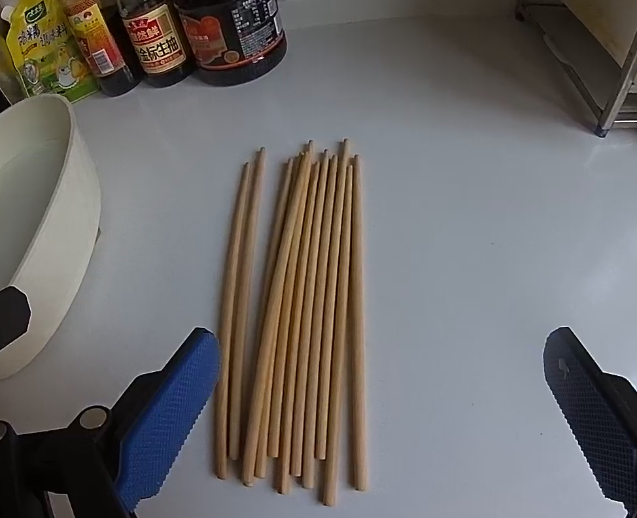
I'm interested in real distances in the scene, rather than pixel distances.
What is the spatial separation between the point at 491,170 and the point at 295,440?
239 millimetres

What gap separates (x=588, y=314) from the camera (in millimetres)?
223

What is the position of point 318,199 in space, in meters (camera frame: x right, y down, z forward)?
(0.000, -0.043, 0.294)

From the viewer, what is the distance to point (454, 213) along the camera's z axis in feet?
0.90

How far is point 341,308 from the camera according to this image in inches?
9.94

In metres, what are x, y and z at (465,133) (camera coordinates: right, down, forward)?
(0.121, -0.104, 0.308)

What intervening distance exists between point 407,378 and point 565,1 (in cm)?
38.1

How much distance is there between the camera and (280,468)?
0.697ft

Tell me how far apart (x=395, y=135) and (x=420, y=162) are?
0.04m

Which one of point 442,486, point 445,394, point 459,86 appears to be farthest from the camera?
point 459,86

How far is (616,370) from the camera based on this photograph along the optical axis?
20.1 centimetres

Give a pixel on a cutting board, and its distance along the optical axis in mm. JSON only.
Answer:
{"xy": [609, 33], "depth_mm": 235}

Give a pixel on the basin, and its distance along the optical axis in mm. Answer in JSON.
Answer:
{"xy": [53, 203], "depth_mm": 235}

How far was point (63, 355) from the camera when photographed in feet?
0.89

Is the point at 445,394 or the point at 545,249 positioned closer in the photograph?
the point at 445,394

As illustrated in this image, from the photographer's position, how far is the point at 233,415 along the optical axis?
0.23m

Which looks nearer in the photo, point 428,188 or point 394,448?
point 394,448

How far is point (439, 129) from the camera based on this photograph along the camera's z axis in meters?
0.31

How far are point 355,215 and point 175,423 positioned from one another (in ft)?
0.70
